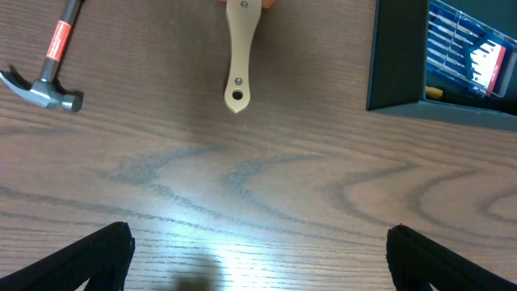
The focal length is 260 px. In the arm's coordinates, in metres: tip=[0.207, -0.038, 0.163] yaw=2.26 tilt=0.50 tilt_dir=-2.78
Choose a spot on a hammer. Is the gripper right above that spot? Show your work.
Hammer: pixel (42, 95)
Going straight down, the gripper lands at: (229, 182)
Gap right in the picture: about -0.166 m
Gap up in the picture: about 0.078 m
Picture right, in the arm's axes = (cos(yaw), sin(yaw)) = (cos(2.26), sin(2.26)) = (-0.636, 0.772)
Picture up, in the arm's axes = (-sin(yaw), cos(yaw)) = (-0.772, -0.636)
Move = gap right * picture right + gap up * picture up = -0.166 * (-0.636, 0.772) + 0.078 * (-0.772, -0.636) = (0.045, -0.178) m
Target = tip + move = (0.207, -0.038) + (0.045, -0.178) = (0.252, -0.216) m
Distance to move = sqrt(0.045^2 + (-0.178)^2) = 0.184 m
Lined up (within 0.02 m)? 0.184 >= 0.02, so no
